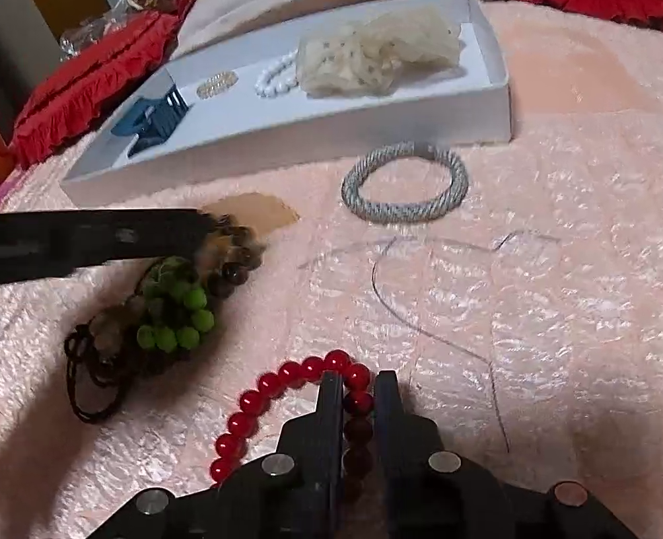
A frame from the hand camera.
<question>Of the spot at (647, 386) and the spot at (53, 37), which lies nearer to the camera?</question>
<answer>spot at (647, 386)</answer>
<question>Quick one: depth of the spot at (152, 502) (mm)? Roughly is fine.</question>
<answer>65</answer>
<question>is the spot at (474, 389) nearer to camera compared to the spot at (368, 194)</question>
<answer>Yes.</answer>
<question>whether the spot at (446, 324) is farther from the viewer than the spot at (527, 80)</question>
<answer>No.</answer>
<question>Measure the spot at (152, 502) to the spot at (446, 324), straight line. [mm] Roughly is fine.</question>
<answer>110</answer>
